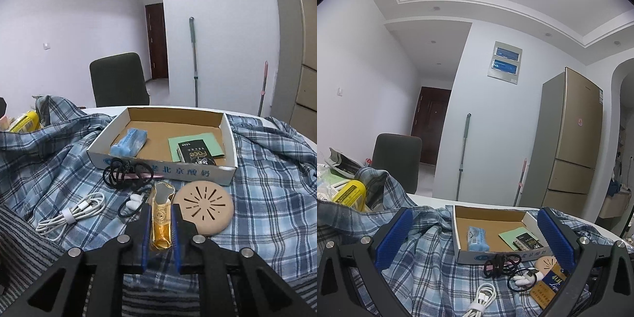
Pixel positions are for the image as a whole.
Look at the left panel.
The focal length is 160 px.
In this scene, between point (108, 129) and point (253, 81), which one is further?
point (253, 81)

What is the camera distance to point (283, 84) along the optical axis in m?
0.822

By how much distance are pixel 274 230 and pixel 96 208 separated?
0.840 ft

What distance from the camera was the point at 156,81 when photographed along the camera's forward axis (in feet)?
12.902

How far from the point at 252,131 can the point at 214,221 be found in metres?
0.253

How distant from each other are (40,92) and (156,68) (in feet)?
10.430

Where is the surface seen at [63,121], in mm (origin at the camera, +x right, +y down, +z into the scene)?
(-232, -94, 332)

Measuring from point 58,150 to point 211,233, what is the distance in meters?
0.355

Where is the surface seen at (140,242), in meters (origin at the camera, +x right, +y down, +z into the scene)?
(-0.009, 0.044, 0.075)

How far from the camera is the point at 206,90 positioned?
1281 millimetres

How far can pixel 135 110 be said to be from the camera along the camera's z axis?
38.6cm

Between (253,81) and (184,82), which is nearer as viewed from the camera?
(253,81)

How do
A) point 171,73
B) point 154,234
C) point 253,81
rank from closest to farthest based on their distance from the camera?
point 154,234 → point 253,81 → point 171,73

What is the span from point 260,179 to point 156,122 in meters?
0.269

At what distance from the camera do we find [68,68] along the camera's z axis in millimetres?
1558

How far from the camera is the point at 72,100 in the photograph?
1.793 metres

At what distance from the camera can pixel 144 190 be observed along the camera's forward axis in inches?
9.02

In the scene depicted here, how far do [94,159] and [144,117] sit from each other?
18.3cm

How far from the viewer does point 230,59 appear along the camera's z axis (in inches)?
40.42

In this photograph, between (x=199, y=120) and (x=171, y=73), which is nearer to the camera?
(x=199, y=120)

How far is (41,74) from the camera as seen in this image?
1.216 metres

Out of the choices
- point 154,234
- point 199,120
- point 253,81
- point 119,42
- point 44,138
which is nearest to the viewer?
point 154,234

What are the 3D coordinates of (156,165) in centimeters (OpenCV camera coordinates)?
(-0.2, 1.1, 23.3)
